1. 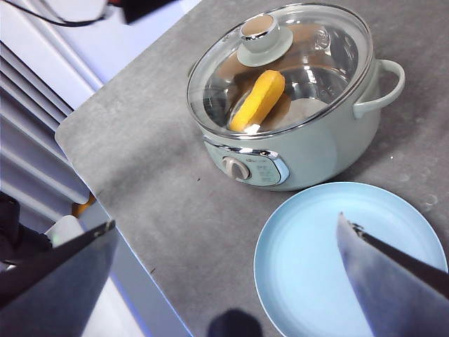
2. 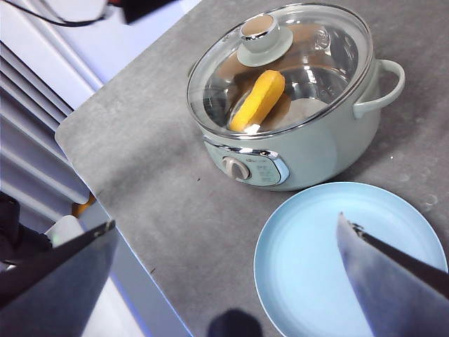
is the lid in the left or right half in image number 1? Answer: right
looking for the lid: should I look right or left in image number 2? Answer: right
